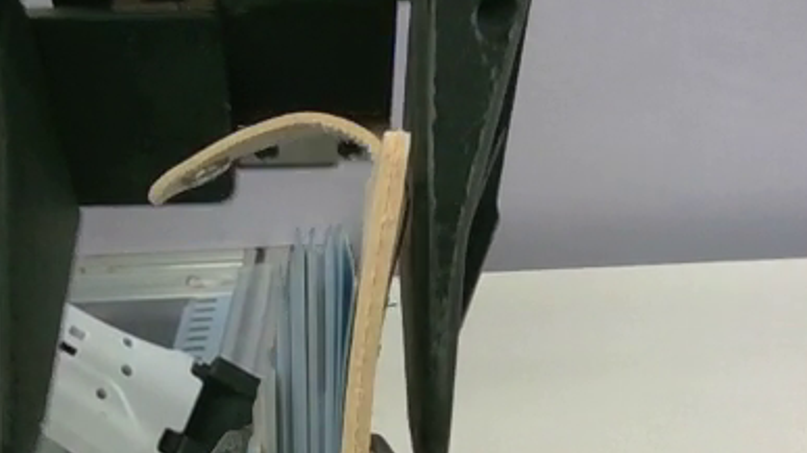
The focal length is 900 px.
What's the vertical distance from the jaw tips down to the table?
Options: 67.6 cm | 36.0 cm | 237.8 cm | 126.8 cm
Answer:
36.0 cm
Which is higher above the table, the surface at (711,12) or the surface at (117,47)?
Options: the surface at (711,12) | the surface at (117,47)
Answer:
the surface at (117,47)
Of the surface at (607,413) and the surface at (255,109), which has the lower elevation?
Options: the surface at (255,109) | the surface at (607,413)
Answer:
the surface at (607,413)
